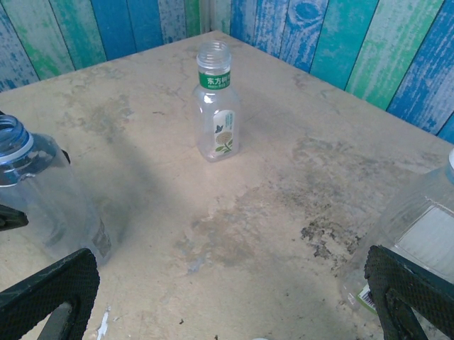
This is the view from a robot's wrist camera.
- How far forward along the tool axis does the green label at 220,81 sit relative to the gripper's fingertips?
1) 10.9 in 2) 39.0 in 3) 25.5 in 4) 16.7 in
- 1)
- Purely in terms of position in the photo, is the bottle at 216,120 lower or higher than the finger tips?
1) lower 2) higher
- 2)
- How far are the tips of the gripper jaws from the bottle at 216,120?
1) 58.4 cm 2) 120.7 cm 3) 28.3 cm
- 3)
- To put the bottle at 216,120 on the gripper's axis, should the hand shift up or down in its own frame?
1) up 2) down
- 2)
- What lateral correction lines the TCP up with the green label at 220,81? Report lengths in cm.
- 1.4 cm left
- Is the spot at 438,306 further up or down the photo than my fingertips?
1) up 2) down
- 2)
